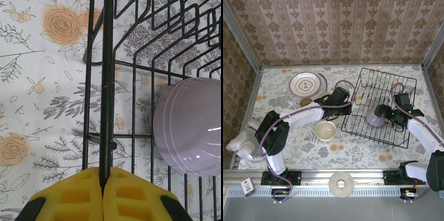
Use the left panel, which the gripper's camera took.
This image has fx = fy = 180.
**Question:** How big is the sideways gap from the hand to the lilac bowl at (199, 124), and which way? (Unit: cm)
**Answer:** 8.6cm right.

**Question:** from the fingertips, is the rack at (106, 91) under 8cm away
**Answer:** Yes.

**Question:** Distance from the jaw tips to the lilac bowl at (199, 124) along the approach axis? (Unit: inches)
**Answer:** 2.6in.

